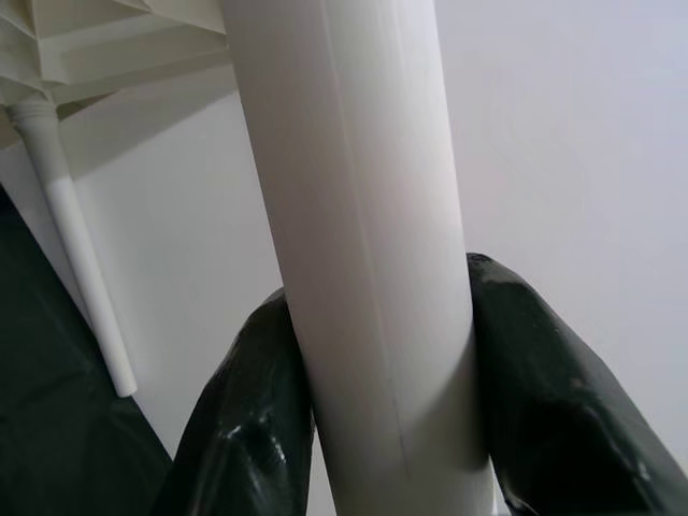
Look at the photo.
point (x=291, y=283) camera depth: 7.0 centimeters
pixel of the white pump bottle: not found
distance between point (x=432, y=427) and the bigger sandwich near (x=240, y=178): can't see any bigger sandwich
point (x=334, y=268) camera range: 6.3 centimeters
